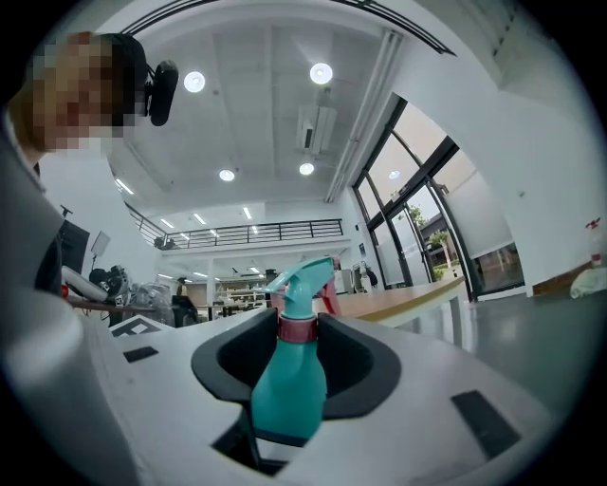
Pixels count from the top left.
At which pixel can you see the red collar, and how far away, in meters? If something is missing from the image, reply "skip". (x=296, y=328), 0.09 m
How far does the camera sit from pixel (x=383, y=196)? 3.55 m
